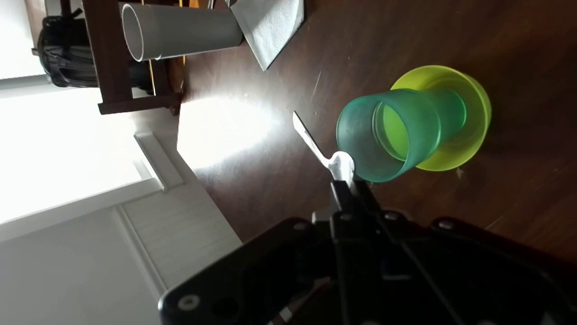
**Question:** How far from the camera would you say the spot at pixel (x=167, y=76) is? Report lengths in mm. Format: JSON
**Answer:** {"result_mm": 959}

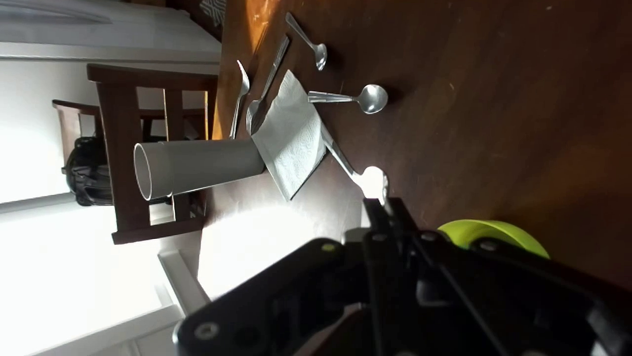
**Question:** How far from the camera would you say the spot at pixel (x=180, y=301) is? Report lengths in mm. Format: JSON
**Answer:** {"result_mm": 1618}

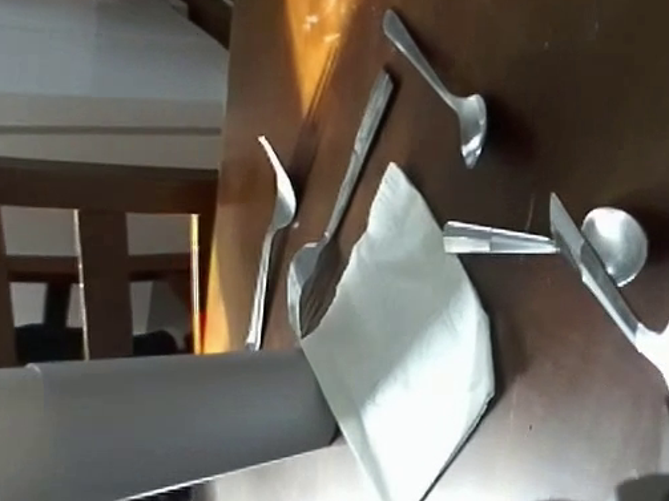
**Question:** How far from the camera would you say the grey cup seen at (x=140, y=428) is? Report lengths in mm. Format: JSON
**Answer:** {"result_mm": 573}

